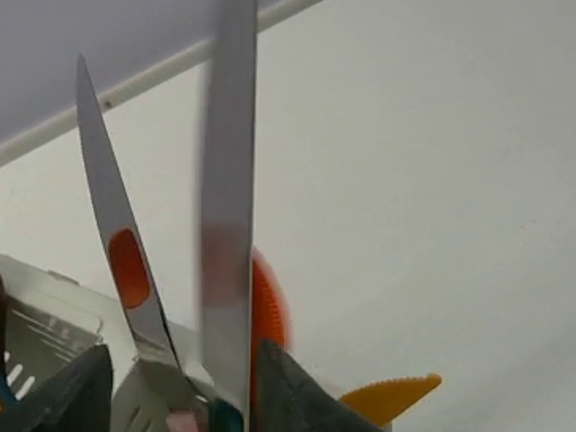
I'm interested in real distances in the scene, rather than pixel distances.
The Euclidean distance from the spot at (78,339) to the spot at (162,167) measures 248 mm.
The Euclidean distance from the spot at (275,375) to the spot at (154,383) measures 100 mm.
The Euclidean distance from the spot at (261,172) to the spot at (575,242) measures 197 mm.
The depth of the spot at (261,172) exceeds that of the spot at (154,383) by 236 mm.
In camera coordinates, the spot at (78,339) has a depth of 227 mm.
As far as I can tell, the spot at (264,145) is 458 mm from the camera.
